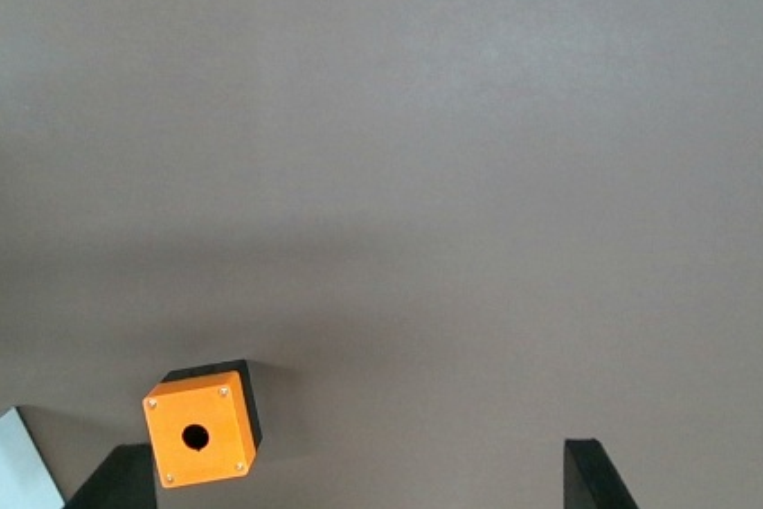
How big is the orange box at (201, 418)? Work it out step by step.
Actual size ≈ 9.2 cm
Endpoints: (192, 369), (212, 479)
Size in the image = √((212 - 192)² + (479 - 369)²) = 112 px
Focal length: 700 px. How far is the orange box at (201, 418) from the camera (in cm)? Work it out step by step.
Depth = focal length · actual size / size in the image = 700 · 9.2 / 112 = 57.5 cm
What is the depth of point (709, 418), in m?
0.621
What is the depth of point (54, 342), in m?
0.611
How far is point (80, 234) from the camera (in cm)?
60.1
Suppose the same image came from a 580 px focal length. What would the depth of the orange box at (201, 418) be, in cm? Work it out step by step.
Depth = focal length · actual size / size in the image = 580 · 9.2 / 112 = 47.6 cm
